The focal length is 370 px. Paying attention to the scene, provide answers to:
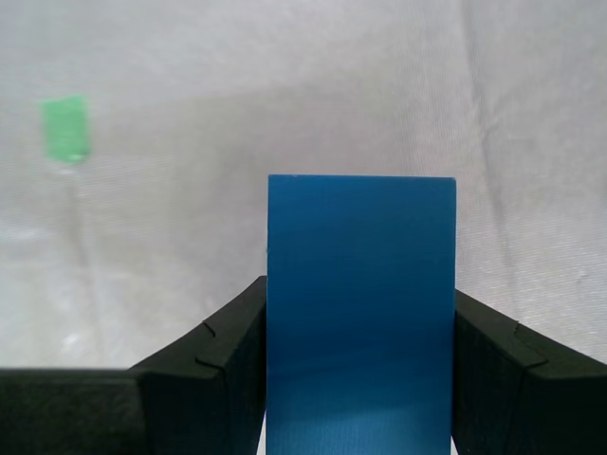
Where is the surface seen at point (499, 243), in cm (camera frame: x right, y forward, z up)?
(7.7, 15.2, -0.5)

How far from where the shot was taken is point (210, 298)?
0.508ft

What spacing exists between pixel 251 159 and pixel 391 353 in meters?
0.10

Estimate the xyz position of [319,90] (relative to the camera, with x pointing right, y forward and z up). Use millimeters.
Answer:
(3, 154, 58)

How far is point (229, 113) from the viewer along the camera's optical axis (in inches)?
6.09

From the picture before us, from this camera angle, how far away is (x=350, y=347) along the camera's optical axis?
0.08 metres

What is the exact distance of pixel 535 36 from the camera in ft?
0.50

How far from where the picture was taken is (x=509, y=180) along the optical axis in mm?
152

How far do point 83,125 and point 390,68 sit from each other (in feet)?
0.43

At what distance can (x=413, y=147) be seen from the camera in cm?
15.3

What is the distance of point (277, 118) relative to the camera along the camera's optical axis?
154 millimetres

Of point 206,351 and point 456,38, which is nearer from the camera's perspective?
point 206,351

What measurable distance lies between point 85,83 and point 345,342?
156 millimetres

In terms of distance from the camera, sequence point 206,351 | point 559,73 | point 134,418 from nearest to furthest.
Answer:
1. point 134,418
2. point 206,351
3. point 559,73

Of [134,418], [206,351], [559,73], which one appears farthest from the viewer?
[559,73]

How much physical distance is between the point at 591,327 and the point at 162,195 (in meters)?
0.19

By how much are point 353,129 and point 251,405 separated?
11.4cm

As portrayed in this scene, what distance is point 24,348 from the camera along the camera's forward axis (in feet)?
0.52

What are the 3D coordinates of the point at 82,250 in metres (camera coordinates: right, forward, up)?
(-0.097, 0.156, -0.008)

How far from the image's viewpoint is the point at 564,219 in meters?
0.15

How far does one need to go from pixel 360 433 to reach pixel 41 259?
15.2 centimetres

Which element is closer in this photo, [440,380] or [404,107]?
[440,380]
